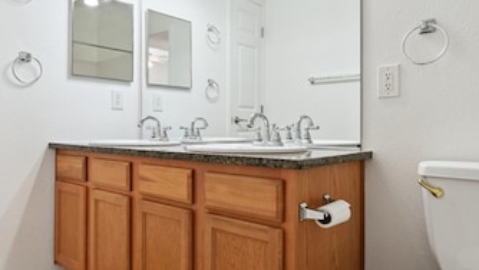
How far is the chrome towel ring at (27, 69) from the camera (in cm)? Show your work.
Endpoints: (25, 51), (25, 87)
Actual size ≈ 18.6 cm
Apparent size = 87 - 51 = 36 px
Focal length ≈ 390 px
Distance = focal length * actual size / apparent size = 390 * 18.6 / 36 = 201.5 cm
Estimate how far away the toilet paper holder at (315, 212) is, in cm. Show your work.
Endpoints: (299, 218), (331, 218)
Actual size ≈ 9.4 cm
Apparent size = 331 - 299 = 32 px
Distance = focal length * actual size / apparent size = 390 * 9.4 / 32 = 114.6 cm
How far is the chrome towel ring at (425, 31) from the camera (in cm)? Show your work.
Endpoints: (400, 42), (449, 42)
Actual size ≈ 17.6 cm
Apparent size = 449 - 400 = 49 px
Distance = focal length * actual size / apparent size = 390 * 17.6 / 49 = 140.1 cm
